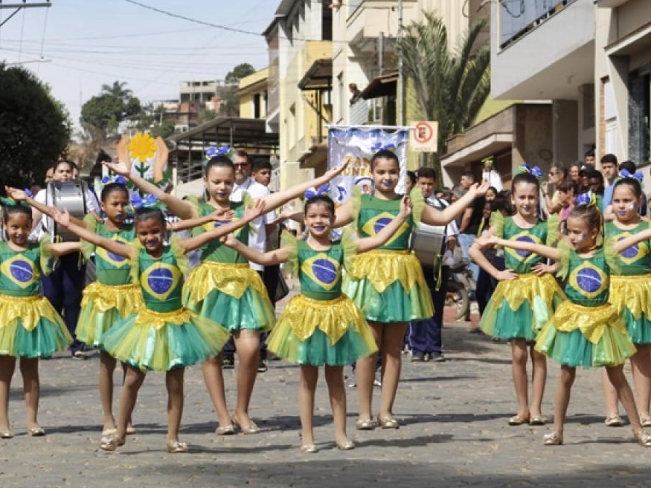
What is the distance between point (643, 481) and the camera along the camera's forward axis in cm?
838

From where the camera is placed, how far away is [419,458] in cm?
933

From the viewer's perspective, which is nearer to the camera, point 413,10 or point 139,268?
point 139,268

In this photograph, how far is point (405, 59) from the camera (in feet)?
138

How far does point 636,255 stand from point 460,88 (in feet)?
101

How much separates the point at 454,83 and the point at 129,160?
3079cm

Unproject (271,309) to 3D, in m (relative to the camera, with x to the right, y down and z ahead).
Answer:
(-0.39, 0.47, 11.08)

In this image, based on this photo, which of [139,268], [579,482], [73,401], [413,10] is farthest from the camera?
[413,10]

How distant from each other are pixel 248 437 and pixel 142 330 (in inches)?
50.9

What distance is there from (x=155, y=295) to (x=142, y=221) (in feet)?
1.60

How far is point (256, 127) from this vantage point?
75.4 m

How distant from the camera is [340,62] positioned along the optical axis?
56.5m

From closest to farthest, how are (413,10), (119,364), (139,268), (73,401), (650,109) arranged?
1. (139,268)
2. (73,401)
3. (119,364)
4. (650,109)
5. (413,10)

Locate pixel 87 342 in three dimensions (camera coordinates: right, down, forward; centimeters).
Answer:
(-170, 70, 1095)

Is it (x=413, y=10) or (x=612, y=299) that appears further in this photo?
(x=413, y=10)

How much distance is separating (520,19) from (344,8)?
26.2 meters

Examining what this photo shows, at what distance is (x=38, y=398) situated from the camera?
10840 millimetres

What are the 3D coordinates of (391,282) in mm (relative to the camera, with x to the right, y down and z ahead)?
(489, 280, 11269)

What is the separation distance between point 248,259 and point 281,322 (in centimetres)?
59

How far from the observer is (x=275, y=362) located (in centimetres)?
1655

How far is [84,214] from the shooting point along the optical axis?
15.2m

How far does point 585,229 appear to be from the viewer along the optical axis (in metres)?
10.3

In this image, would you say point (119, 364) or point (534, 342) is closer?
point (534, 342)
